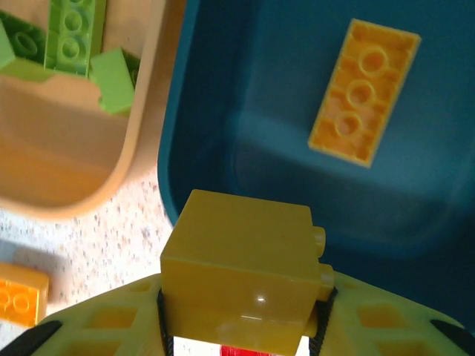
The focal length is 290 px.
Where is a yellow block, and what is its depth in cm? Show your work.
Location: (376, 55)
Endpoints: (340, 157), (387, 28)
Apparent span = √((387 − 340)² + (157 − 28)²) = 137 px
Actual span ≈ 6.4 cm
Distance from the camera = focal length × actual span / apparent span = 290 × 6.4 / 137 = 13.5 cm
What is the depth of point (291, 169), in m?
0.174
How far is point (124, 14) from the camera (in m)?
0.181
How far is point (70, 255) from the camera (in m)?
0.216
